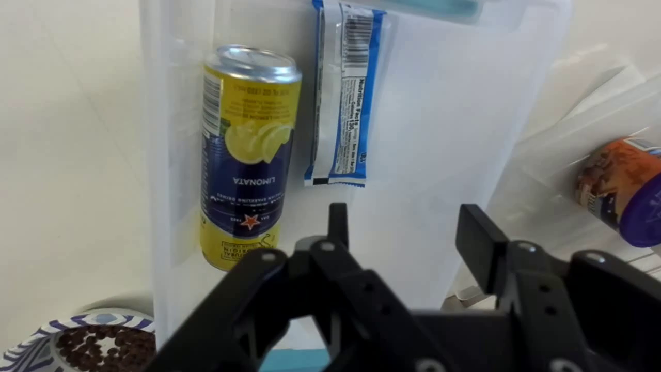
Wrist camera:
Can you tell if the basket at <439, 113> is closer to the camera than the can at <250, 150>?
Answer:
no
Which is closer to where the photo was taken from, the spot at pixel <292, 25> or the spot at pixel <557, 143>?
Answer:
the spot at pixel <292, 25>
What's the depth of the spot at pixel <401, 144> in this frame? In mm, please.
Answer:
316 mm
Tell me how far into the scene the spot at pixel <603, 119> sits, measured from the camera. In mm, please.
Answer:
350 mm
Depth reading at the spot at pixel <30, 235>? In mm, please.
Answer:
286 mm
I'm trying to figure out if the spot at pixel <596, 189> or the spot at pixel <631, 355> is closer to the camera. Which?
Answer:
the spot at pixel <631, 355>
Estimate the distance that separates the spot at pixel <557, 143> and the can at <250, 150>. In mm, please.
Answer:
288 mm
